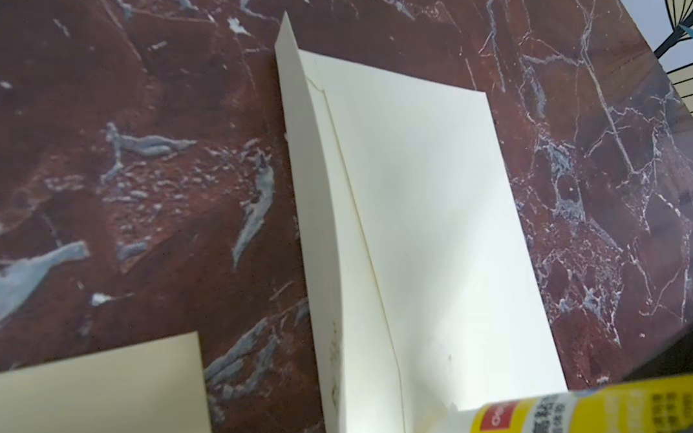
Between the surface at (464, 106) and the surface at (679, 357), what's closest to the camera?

surface at (679, 357)

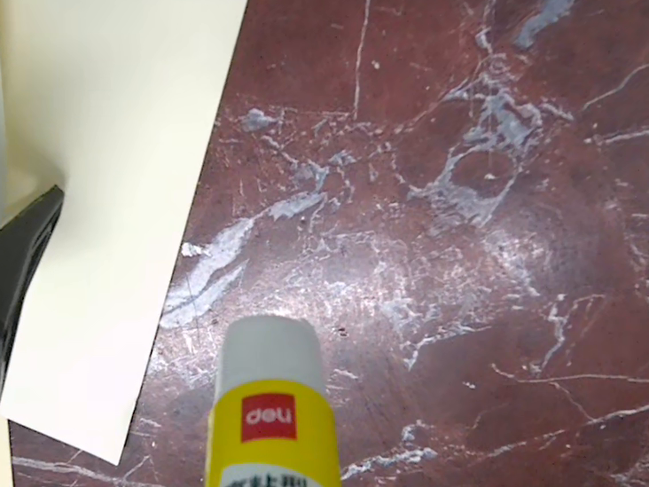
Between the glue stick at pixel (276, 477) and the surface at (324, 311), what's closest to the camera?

glue stick at pixel (276, 477)

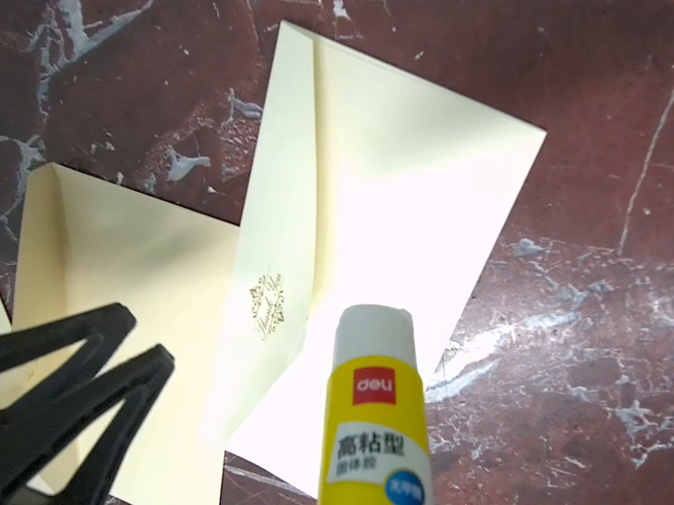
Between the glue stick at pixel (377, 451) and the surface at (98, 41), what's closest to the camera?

glue stick at pixel (377, 451)

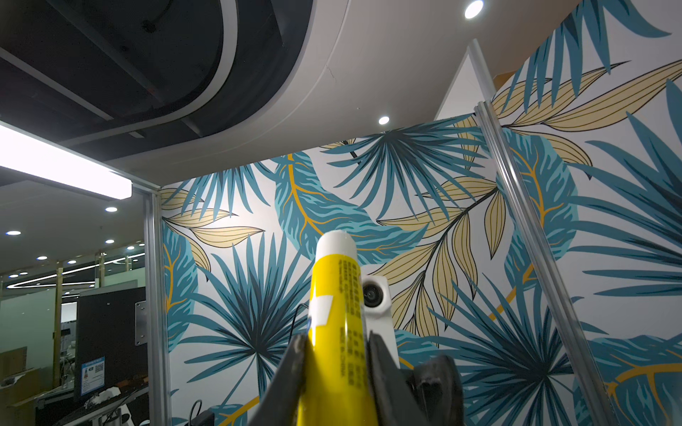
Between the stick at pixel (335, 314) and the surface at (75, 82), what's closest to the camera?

stick at pixel (335, 314)

